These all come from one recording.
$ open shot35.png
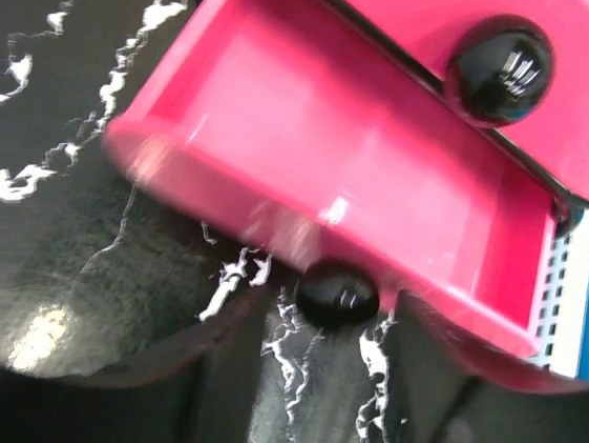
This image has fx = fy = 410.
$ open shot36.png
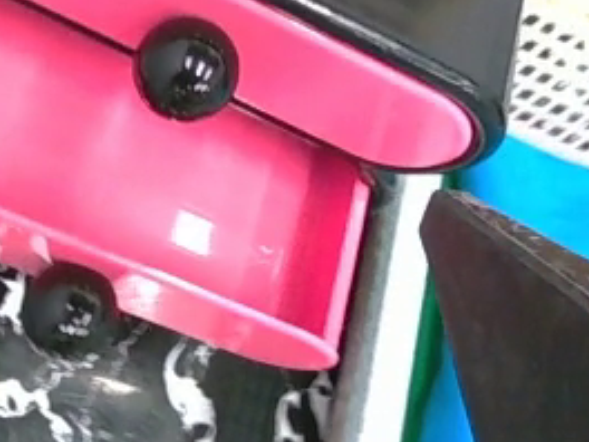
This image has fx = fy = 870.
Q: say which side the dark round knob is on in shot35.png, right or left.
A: Right
